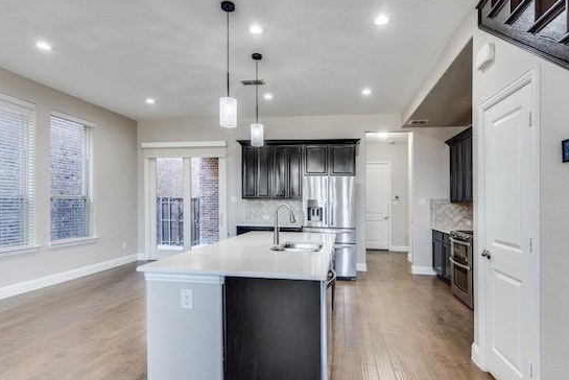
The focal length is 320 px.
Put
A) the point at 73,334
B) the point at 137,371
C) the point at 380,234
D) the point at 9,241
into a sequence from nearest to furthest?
the point at 137,371
the point at 73,334
the point at 9,241
the point at 380,234

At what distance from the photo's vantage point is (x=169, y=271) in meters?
1.99

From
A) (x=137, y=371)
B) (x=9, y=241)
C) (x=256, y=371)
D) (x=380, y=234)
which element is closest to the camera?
(x=256, y=371)

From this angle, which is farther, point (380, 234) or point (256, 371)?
point (380, 234)

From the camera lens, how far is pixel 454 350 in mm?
2652

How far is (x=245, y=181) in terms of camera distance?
229 inches

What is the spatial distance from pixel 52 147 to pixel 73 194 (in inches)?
31.4

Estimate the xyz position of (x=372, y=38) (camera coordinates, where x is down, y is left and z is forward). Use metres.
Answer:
(-1.48, -0.86, 3.05)

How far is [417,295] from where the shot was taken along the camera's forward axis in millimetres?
4164

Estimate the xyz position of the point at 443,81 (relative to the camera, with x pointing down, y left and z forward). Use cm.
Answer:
(-120, -178, 345)

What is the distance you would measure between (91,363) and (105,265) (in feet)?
12.1

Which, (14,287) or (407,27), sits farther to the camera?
(14,287)

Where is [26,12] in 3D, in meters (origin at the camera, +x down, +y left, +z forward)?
(-1.51, 2.18, 2.84)

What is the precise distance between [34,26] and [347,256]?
464cm

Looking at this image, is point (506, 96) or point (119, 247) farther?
point (119, 247)

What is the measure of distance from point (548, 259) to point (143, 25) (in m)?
3.53

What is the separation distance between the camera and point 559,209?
5.01 feet

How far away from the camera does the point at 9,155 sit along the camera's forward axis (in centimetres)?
431

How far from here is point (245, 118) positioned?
20.3 ft

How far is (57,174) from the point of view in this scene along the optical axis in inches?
198

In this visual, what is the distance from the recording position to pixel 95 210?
5.67 metres

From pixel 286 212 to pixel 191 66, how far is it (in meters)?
3.02

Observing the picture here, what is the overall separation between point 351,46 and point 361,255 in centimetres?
368
